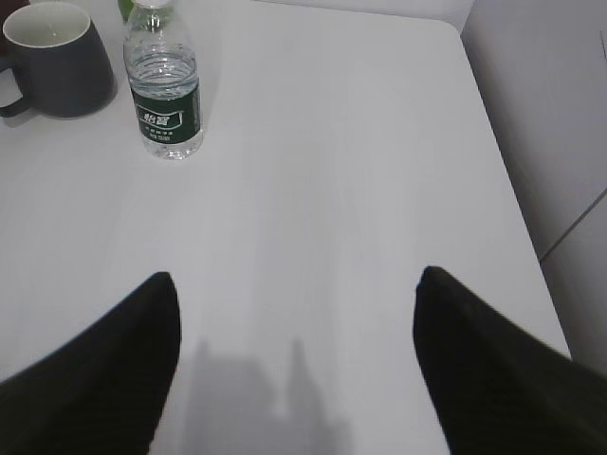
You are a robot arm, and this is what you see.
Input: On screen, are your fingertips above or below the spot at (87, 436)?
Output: above
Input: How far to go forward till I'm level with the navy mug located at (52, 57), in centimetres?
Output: 34.7
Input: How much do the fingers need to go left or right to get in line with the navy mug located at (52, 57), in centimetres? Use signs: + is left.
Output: 21.6
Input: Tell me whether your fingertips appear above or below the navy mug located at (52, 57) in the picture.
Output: below
